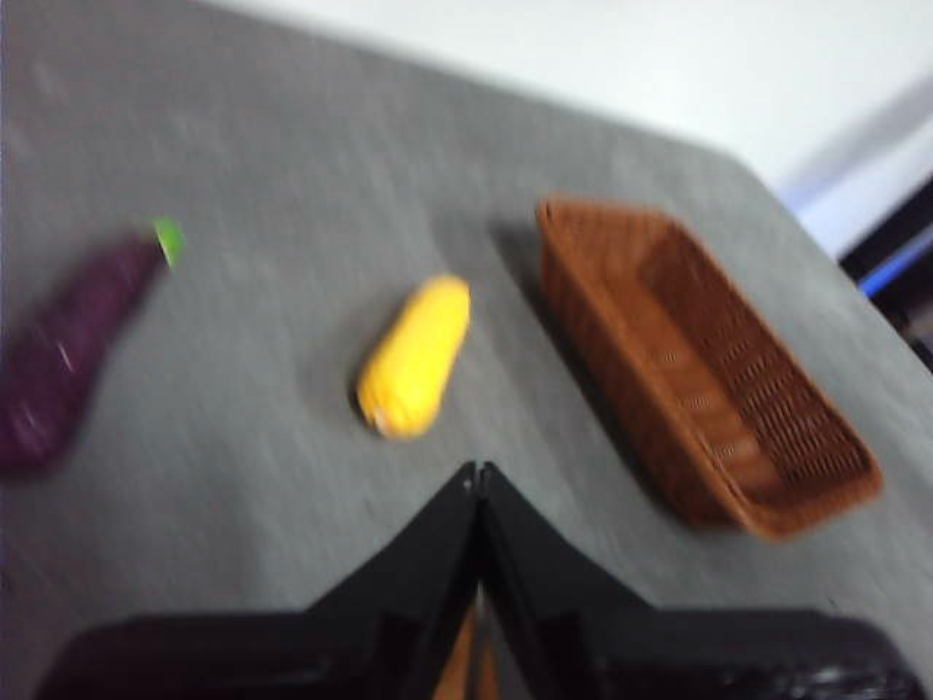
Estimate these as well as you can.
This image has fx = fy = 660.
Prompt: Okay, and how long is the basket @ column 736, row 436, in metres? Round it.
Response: Best guess, 0.30 m.

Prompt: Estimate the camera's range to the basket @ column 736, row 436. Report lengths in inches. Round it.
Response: About 22 in.

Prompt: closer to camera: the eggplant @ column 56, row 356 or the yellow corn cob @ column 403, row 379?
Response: Pretty sure it's the eggplant.

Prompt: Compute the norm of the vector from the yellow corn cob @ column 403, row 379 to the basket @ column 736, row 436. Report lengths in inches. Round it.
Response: Around 13 in.

